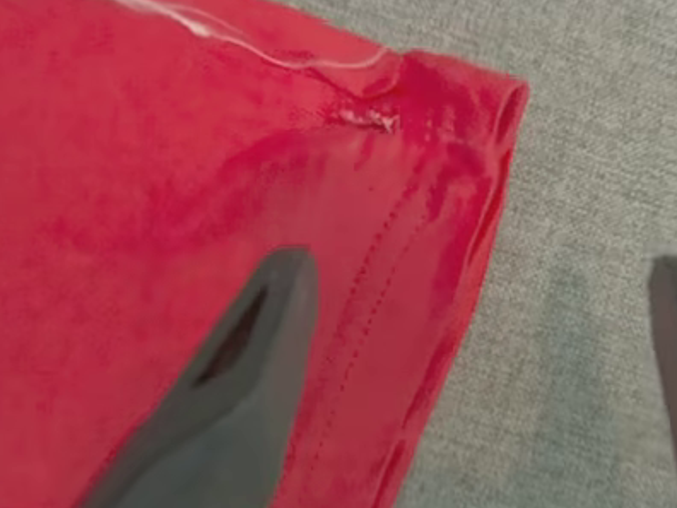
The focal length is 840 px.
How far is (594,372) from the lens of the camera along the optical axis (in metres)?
0.161

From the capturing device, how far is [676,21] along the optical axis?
0.519ft

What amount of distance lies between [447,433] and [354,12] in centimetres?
8.3

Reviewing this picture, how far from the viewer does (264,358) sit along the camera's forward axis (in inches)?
3.49

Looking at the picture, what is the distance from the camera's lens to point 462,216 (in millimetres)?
154

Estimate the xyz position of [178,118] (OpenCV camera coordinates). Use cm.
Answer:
(-3.0, -2.5, 16.0)

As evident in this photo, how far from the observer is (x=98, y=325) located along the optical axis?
0.535 feet

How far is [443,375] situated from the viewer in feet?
0.527

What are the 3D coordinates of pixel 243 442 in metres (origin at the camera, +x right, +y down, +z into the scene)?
(-0.009, 0.018, 0.082)

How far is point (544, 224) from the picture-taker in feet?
0.527

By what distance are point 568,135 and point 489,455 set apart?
0.209ft

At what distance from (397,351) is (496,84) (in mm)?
54

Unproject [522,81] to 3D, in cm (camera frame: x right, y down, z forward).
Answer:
(3.5, -3.3, 15.8)

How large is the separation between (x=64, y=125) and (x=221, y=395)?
9.6 centimetres

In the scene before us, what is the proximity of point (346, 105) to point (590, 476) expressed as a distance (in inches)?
3.36

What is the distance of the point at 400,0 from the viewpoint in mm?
161

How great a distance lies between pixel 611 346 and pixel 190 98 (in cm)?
9.3

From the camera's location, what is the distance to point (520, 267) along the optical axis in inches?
6.34
